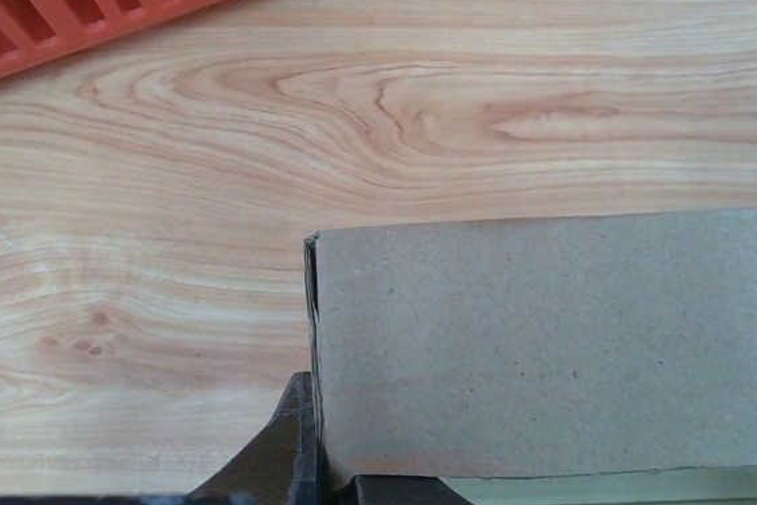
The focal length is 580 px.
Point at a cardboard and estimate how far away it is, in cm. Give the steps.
Pixel: (624, 342)
Edges: (597, 218), (609, 471)
Span in pixels = √((609 − 597)² + (471 − 218)²) = 253 px
Actual span ≈ 4.3 cm
Depth = focal length × actual span ÷ span in pixels = 580 × 4.3 ÷ 253 = 9.9 cm
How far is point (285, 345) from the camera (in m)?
0.196
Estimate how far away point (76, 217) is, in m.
0.210
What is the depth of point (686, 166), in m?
0.206
